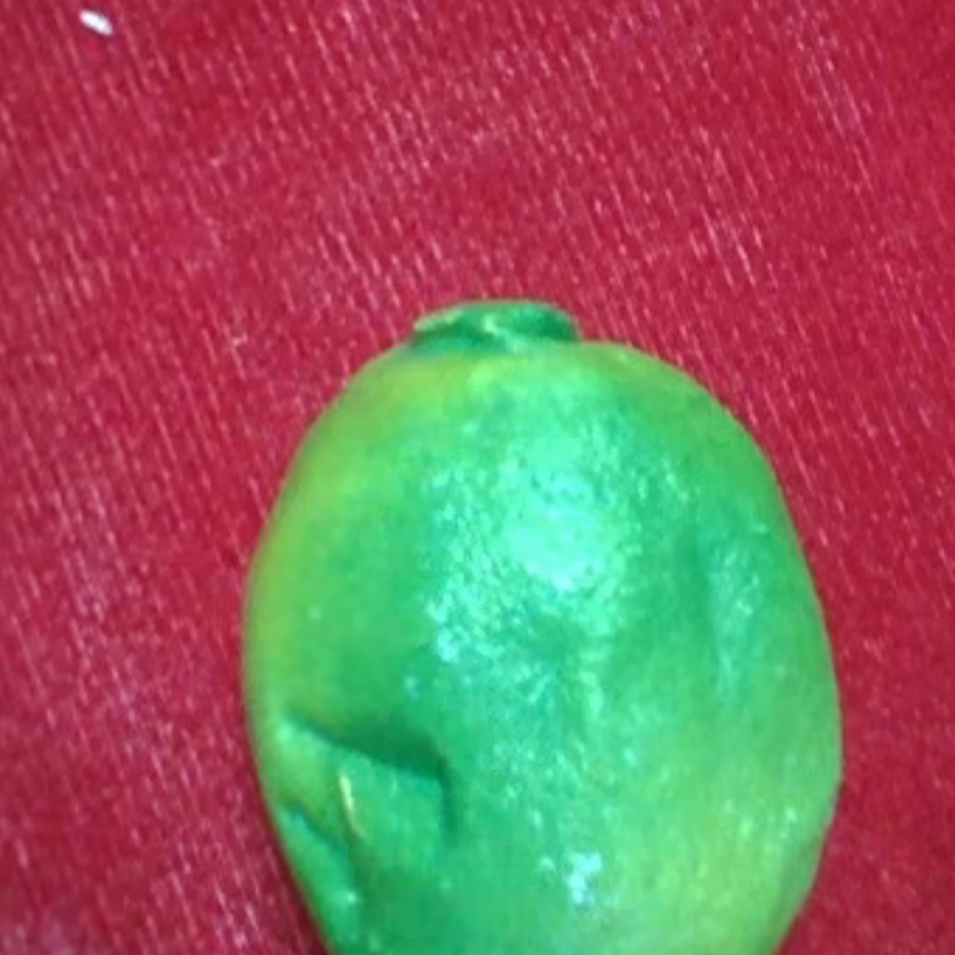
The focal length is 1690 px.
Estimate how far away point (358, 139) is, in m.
0.22
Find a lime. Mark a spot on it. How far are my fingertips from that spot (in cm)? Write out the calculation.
Where the fingertips would meet: pixel (589, 840), depth ≈ 12.0 cm
Lime: pixel (543, 709), depth ≈ 15.5 cm
Forward = object depth - fingertip depth = 15.5 - 12.0 = 3.5 cm
Right of the fingertips ≈ -0.3 cm
Down from the fingertips ≈ -0.3 cm
Straight-line distance = sqrt(forward^2 + right^2 + down^2) = sqrt(3.5^2 + (-0.3)^2 + (-0.3)^2) = 3.5 cm
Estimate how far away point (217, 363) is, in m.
0.22
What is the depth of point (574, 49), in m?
0.23
